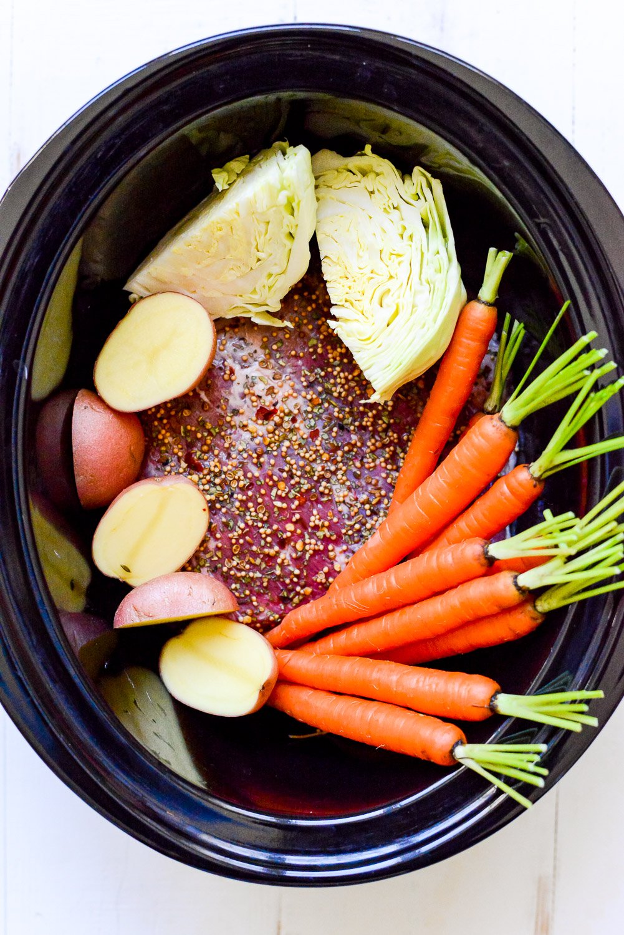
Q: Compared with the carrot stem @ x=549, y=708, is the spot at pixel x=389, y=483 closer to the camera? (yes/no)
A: No
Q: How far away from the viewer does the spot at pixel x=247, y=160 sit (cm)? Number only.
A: 50.6
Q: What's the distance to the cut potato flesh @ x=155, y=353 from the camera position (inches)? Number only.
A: 20.3
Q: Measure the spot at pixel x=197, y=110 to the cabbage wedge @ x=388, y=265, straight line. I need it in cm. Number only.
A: 10.7
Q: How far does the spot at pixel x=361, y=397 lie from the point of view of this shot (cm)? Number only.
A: 53.8
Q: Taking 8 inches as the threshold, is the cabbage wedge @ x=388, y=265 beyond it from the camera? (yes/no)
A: Yes
